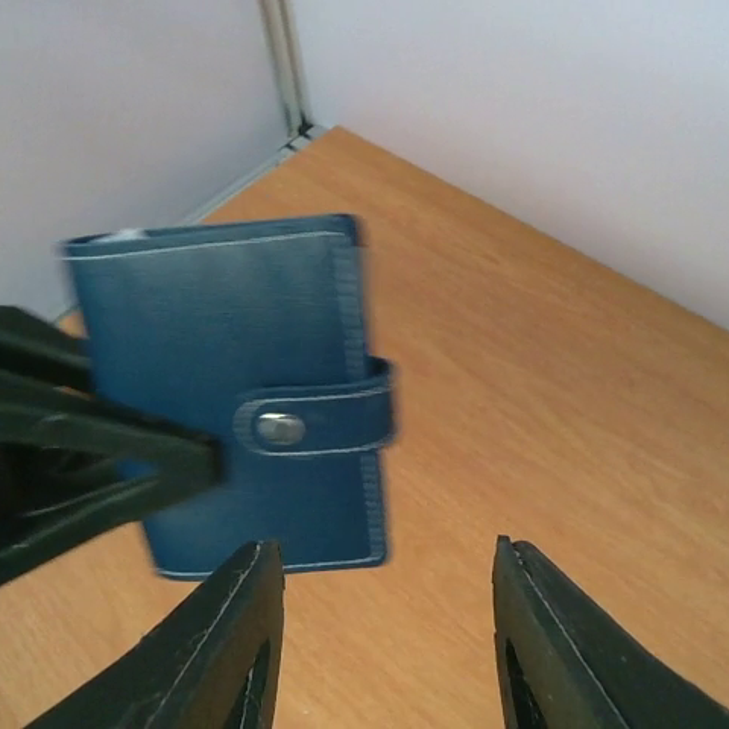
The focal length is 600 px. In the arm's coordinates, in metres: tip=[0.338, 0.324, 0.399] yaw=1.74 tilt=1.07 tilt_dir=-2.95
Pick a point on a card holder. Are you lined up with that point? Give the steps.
Card holder: at (227, 330)
Going straight down, the gripper lands: below the picture
Error right in the picture ≈ -0.042 m
Error up in the picture ≈ 0.067 m
Picture right, in the arm's axes = (cos(yaw), sin(yaw)) = (cos(1.74), sin(1.74)) = (-0.168, 0.986)
Picture up, in the arm's axes = (-sin(yaw), cos(yaw)) = (-0.986, -0.168)
Move = error right × picture right + error up × picture up = -0.042 × (-0.168, 0.986) + 0.067 × (-0.986, -0.168) = (-0.059, -0.053) m
Target = tip + move = (0.338, 0.324) + (-0.059, -0.053) = (0.279, 0.271) m
Distance to move = √((-0.059)² + (-0.053)²) = 0.079 m
Lined up (within 0.02 m)? 0.079 ≥ 0.02, so no
